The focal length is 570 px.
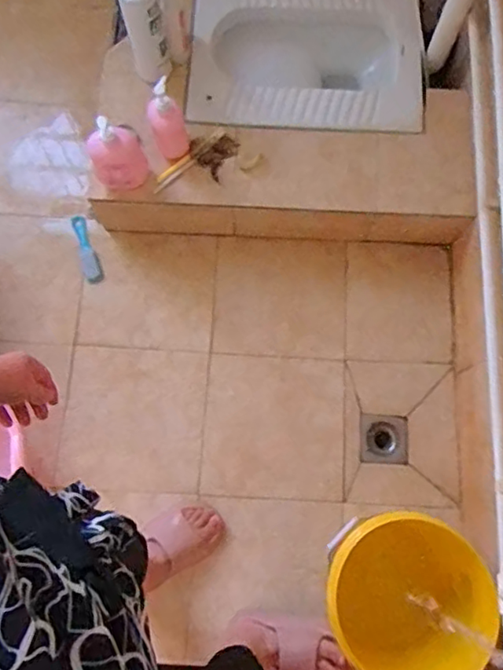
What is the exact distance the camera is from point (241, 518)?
1.205 meters

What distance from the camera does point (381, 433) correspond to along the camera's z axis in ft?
4.122

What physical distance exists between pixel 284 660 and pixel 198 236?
2.926ft

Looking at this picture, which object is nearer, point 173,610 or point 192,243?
point 173,610

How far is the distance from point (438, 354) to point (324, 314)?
27.1 cm

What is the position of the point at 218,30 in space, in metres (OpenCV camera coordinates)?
(-0.079, -0.723, 1.321)

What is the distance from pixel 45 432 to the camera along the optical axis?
50.09 inches

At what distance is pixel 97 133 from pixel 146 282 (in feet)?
1.282

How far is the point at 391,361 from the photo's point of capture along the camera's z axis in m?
1.273

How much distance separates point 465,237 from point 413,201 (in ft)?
0.487

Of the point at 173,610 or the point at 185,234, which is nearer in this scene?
the point at 173,610

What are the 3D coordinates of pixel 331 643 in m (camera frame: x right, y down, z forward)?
(0.146, 0.561, 1.062)

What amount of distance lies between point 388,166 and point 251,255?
364 millimetres

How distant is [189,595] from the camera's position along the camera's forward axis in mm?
1181

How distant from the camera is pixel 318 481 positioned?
1.216 metres

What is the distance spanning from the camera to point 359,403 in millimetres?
1262

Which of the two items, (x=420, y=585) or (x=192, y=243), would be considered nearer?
(x=420, y=585)

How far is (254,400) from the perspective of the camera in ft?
4.183

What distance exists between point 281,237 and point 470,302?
0.447 meters

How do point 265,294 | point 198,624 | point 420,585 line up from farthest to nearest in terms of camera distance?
1. point 265,294
2. point 198,624
3. point 420,585

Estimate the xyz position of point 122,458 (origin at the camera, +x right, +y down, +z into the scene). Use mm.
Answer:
(-279, 267, 1263)

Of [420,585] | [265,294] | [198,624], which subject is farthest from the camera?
[265,294]

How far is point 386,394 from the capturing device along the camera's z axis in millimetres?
1262
